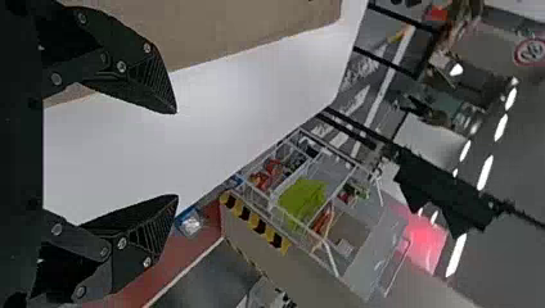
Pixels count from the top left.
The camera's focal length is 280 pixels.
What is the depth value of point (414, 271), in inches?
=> 92.6 inches
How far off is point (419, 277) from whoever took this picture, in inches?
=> 91.1 inches
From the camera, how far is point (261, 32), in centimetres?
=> 59.1 centimetres
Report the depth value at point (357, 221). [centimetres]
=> 262.5 centimetres
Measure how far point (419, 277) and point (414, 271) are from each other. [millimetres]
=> 59 millimetres
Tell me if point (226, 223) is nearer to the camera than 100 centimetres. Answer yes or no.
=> no
